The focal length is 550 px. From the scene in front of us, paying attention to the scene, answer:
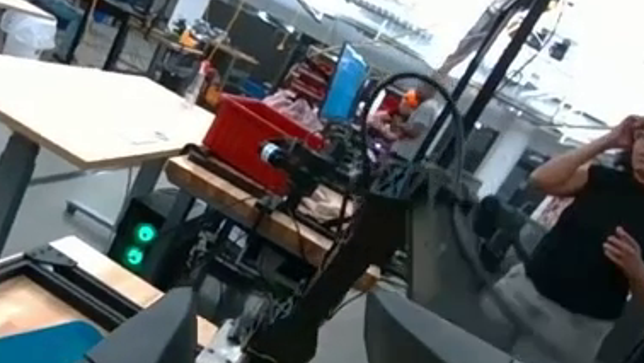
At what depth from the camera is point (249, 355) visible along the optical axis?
0.739m

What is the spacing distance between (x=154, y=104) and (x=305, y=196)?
3.439ft

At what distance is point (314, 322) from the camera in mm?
671

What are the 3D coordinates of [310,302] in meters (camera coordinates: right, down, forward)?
(-0.015, 0.146, 0.663)

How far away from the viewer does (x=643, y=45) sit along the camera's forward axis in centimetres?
525.9

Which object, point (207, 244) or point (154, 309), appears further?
point (207, 244)

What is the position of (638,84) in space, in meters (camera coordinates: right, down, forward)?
(2.701, -0.826, 5.303)

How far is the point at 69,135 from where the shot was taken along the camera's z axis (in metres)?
1.514

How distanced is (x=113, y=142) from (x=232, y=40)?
11.926 ft

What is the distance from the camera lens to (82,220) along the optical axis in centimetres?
309.1

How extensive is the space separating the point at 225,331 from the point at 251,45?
445.6 centimetres

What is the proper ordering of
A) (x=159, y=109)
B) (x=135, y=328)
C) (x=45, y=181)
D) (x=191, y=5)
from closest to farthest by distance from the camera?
(x=135, y=328), (x=159, y=109), (x=45, y=181), (x=191, y=5)

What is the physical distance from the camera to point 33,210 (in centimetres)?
286.7

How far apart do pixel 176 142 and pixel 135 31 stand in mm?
3353

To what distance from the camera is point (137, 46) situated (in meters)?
4.969

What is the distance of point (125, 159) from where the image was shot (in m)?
1.598

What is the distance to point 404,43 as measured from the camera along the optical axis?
5458mm

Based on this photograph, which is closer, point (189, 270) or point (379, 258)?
point (379, 258)

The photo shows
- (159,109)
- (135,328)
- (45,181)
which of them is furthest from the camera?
(45,181)

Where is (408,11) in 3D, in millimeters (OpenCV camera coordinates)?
(764, -1568, 5404)

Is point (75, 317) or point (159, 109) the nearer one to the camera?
point (75, 317)

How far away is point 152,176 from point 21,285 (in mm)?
2024

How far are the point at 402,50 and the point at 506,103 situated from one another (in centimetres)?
105.9
